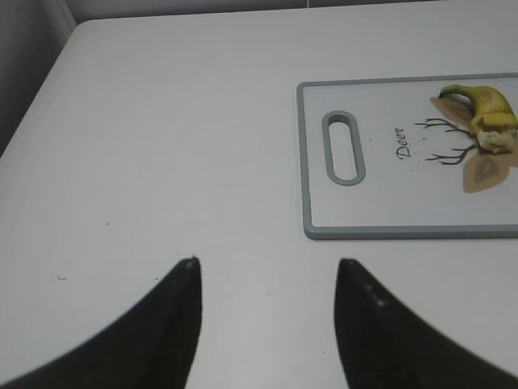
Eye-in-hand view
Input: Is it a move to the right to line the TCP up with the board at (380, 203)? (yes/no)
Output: Yes.
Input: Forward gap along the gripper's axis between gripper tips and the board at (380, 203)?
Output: ~260 mm.
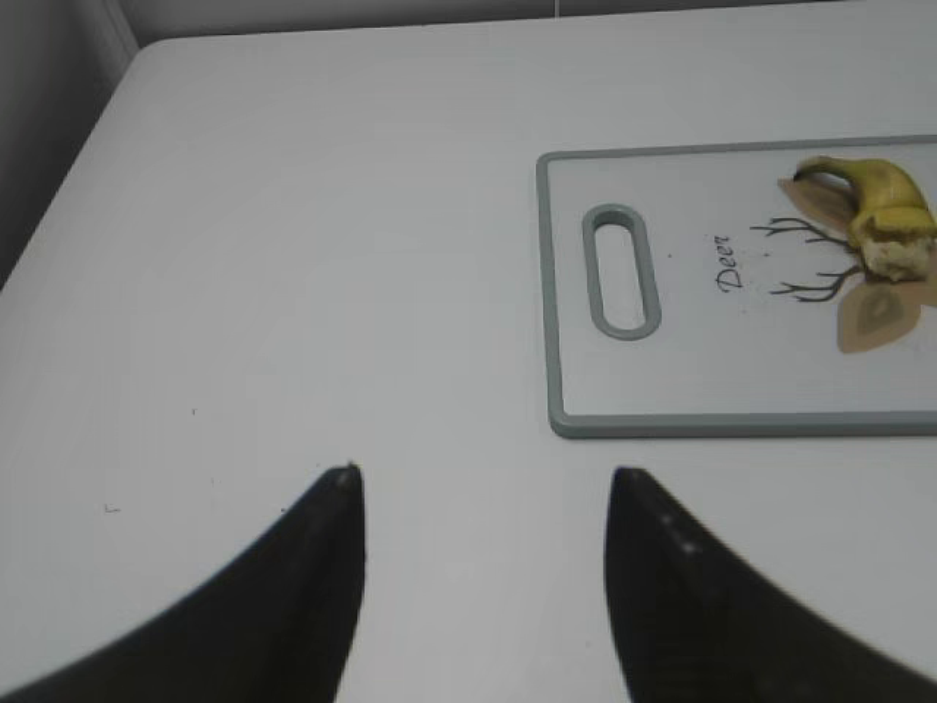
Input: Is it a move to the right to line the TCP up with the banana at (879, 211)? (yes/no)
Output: Yes.
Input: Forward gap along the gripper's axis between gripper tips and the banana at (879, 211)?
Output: ~322 mm.
